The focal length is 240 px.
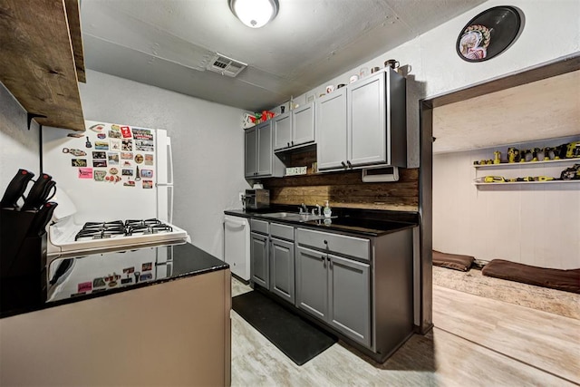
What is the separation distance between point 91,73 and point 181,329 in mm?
2933

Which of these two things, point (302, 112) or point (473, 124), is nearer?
point (302, 112)

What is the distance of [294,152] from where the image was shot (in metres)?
3.29

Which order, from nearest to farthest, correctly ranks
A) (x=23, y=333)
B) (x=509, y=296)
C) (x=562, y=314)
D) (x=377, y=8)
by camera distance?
(x=23, y=333), (x=377, y=8), (x=562, y=314), (x=509, y=296)

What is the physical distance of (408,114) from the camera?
2.07m

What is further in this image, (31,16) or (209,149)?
(209,149)

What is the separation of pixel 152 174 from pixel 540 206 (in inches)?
223

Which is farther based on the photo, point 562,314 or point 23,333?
point 562,314

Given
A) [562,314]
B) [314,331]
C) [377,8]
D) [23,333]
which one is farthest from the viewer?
[562,314]

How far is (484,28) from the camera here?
5.58 ft

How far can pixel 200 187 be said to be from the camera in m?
3.34

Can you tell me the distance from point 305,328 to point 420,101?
7.33ft

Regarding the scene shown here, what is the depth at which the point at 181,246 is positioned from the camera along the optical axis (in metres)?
1.36

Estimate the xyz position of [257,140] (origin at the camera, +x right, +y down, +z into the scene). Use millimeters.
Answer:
(-466, -775, 3479)

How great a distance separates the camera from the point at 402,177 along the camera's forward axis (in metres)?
2.24

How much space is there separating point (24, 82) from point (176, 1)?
41.0 inches

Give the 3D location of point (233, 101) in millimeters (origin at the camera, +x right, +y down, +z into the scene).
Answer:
(-811, -1311, 3439)

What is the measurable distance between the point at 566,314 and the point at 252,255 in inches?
135

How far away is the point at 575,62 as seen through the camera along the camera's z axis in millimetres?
1449

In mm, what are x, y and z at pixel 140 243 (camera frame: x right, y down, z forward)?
(-832, 276, 1331)

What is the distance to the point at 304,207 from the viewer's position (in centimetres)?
314

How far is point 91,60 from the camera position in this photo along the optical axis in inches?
92.1

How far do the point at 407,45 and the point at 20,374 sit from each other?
296 centimetres
